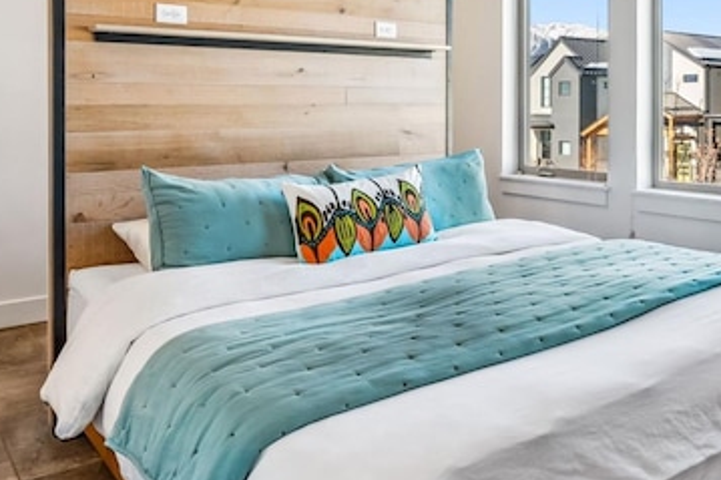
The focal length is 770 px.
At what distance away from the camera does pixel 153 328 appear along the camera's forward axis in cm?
214

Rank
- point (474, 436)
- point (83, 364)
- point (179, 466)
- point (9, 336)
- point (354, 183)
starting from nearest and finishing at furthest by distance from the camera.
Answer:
point (474, 436) < point (179, 466) < point (83, 364) < point (354, 183) < point (9, 336)

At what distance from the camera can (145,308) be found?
225 centimetres

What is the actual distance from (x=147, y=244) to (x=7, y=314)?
203 centimetres

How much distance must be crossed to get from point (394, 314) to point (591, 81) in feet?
8.54

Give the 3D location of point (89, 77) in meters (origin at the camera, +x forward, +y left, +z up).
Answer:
(2.94, 1.00, 0.61)

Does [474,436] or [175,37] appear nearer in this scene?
[474,436]

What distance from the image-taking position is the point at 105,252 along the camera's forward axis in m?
3.03

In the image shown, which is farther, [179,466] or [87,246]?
[87,246]

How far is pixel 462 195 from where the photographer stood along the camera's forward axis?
3.28 meters

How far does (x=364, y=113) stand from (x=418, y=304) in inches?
64.7

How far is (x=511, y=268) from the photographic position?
2480 mm

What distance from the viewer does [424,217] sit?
298 cm

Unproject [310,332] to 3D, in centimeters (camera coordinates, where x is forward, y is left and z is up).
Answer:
(191, 12, -22)

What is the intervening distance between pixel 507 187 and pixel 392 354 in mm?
2957

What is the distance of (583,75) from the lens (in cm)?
414

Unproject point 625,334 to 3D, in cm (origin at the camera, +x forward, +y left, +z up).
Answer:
(187, -66, -24)

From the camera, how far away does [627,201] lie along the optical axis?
3772 millimetres

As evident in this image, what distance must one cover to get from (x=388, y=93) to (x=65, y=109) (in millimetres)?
1424

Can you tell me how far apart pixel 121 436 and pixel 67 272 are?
1188 millimetres

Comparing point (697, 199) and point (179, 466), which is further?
point (697, 199)

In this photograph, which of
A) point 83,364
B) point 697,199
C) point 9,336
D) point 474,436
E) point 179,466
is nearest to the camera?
point 474,436

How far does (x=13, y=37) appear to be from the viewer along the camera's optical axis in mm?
4218
